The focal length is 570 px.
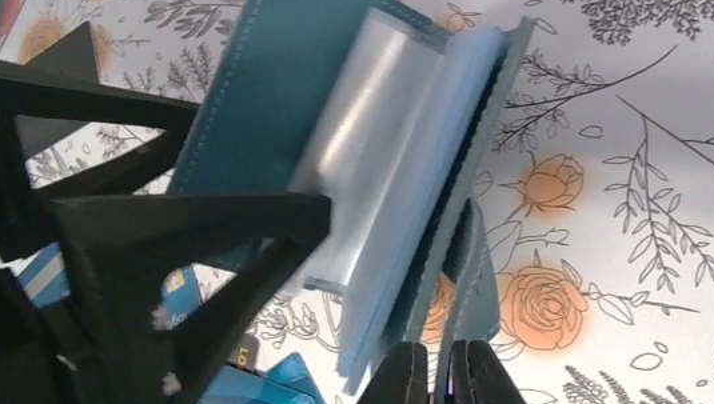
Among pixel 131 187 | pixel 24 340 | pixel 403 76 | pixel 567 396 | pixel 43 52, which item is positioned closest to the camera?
pixel 24 340

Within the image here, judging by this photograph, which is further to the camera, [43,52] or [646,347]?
[43,52]

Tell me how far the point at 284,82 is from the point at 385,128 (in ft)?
0.133

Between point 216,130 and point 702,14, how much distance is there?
0.150m

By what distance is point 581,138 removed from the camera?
0.173m

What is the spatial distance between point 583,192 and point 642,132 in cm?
2.5

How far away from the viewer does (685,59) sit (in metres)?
0.156

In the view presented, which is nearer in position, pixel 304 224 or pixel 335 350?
pixel 304 224

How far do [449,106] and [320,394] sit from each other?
13.3cm

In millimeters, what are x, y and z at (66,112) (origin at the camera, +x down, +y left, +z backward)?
(-28, 88, -188)

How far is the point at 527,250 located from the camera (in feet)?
0.595

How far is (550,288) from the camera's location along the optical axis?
0.580ft

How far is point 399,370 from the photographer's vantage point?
8.1cm

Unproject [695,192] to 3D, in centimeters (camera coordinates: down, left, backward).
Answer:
(-0.2, -9.8, -15.4)

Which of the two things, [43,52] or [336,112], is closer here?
[336,112]

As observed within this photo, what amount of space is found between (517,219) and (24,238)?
0.158 m

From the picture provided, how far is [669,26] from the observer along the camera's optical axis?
0.159 metres

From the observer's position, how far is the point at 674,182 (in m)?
0.158

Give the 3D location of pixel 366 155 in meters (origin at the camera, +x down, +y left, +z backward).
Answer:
(-0.013, -0.003, -0.161)

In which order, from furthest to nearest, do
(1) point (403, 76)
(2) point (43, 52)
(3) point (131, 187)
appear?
(2) point (43, 52) > (3) point (131, 187) > (1) point (403, 76)

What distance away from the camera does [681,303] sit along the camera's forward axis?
156 millimetres

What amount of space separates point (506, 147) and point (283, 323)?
0.112 metres

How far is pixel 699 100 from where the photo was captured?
15.4cm
